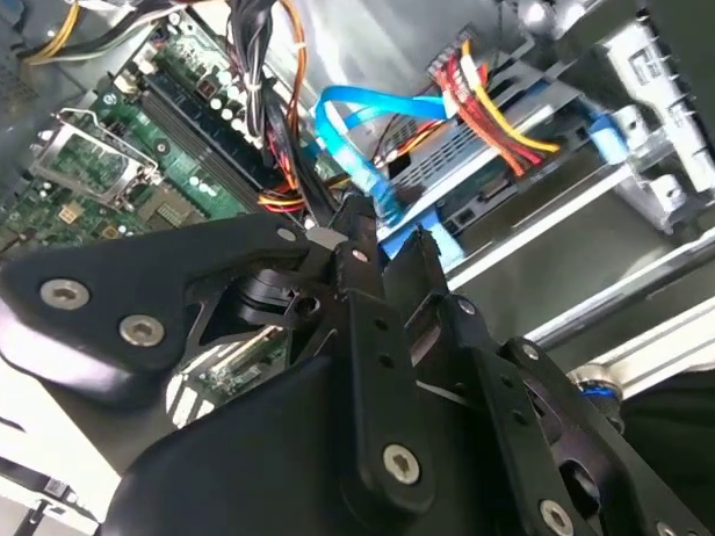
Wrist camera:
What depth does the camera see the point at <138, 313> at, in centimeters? 6.9 cm from the camera.
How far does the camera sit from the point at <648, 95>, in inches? It's 6.1 in away.
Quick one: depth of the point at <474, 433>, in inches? Close to 3.3 in.
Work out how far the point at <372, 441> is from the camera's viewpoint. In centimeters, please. It's about 6.3 cm away.
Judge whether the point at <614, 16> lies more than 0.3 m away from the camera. nope
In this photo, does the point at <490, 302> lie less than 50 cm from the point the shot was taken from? yep
